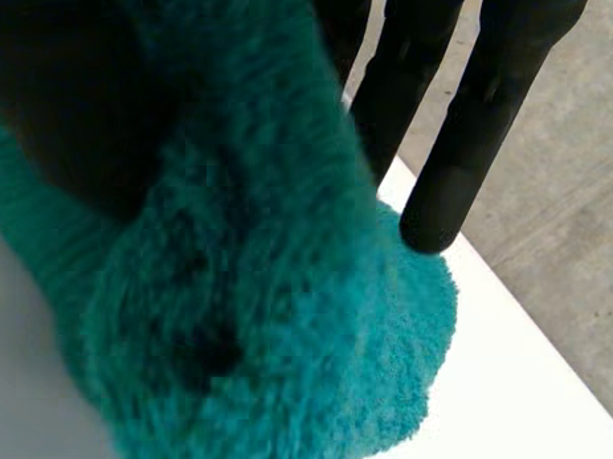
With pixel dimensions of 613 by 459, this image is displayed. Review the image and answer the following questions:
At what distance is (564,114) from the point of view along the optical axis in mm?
623

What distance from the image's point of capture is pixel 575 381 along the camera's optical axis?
54.1 cm

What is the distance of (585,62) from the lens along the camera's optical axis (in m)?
0.618

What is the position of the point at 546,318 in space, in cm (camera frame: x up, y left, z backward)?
(-10.1, -27.1, -60.8)

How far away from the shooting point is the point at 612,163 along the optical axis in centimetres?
59.2

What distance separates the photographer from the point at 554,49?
2.091 feet

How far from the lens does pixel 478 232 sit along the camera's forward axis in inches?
25.90

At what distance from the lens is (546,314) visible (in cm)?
60.9

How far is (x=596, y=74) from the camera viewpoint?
2.004 ft

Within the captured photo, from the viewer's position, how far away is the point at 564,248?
60.6 cm

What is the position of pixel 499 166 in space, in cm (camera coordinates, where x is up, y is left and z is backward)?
(7.7, -23.3, -65.4)
